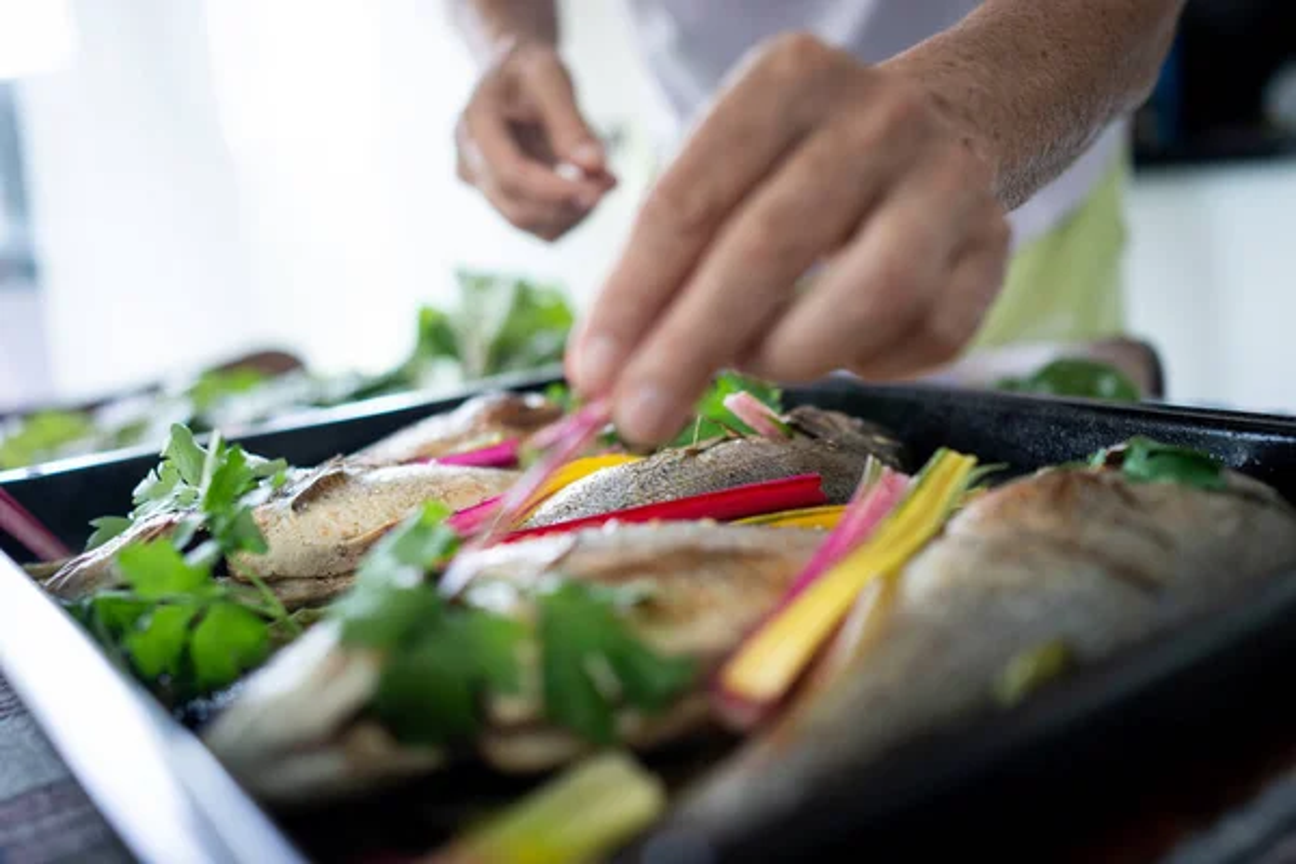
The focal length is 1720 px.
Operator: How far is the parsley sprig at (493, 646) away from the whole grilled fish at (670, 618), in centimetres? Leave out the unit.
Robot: 5.1
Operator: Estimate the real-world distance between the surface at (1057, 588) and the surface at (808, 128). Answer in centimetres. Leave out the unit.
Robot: 14.6
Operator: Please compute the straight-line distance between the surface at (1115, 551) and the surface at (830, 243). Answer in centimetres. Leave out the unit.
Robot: 11.8
